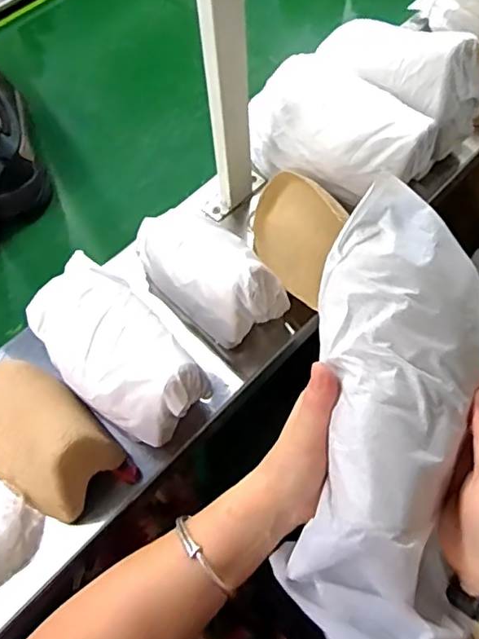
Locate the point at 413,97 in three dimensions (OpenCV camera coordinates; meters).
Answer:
(0.192, -0.246, 0.599)

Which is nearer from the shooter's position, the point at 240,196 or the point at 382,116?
the point at 382,116

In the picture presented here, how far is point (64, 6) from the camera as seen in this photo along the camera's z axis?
94.8 cm

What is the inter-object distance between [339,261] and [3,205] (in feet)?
1.699

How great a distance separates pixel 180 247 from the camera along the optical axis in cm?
58.7

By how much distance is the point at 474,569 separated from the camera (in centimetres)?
34.0

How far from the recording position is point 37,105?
81.9 centimetres

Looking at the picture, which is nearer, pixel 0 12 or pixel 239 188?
pixel 239 188

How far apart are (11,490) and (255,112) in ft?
1.612

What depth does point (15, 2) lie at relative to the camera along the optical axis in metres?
0.947

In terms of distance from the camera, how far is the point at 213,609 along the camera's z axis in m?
0.396

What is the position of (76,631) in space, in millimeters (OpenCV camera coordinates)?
(-112, 213, 391)

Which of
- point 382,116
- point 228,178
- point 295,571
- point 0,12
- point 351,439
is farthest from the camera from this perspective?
point 0,12

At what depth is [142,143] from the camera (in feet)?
2.591

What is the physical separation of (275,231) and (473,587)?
0.431 m

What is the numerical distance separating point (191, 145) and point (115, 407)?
42.8 cm

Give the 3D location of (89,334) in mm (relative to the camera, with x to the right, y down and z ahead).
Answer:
(-139, 13, 512)

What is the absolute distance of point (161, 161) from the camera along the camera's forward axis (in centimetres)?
77.7

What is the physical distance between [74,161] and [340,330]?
1.888ft

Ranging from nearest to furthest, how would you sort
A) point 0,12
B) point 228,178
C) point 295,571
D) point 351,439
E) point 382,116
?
point 351,439 → point 295,571 → point 382,116 → point 228,178 → point 0,12

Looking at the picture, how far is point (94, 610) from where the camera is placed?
1.301 feet

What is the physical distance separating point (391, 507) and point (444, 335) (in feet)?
0.346

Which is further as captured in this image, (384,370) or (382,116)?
(382,116)
